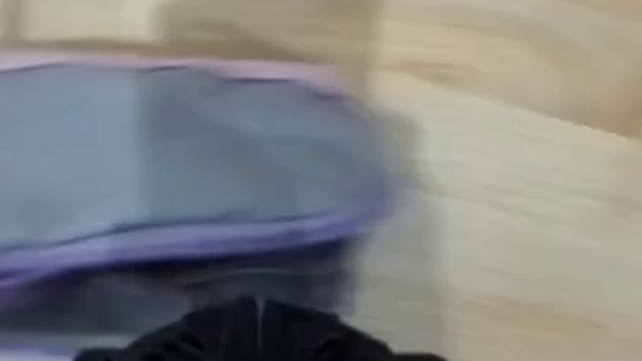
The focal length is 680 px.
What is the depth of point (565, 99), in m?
0.294
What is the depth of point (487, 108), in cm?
29.4
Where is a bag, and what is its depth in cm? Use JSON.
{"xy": [100, 191], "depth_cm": 21.7}
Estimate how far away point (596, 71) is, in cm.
29.0
